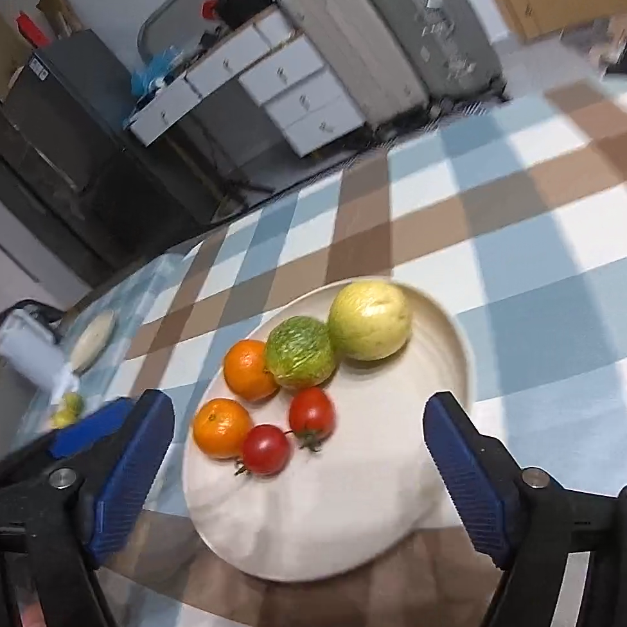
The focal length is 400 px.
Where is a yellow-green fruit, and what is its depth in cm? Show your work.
Location: (370, 313)
Opposite edges: (328, 320), (411, 320)
Apparent size = 411 - 328 = 83 px
Physical size: about 4.8 cm
Distance = focal length * physical size / apparent size = 400 * 4.8 / 83 = 23.1 cm
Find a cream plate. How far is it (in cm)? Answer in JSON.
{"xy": [342, 504], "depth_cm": 19.1}
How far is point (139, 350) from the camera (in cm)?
49.6
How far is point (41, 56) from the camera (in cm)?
140.9
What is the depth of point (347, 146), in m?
1.72
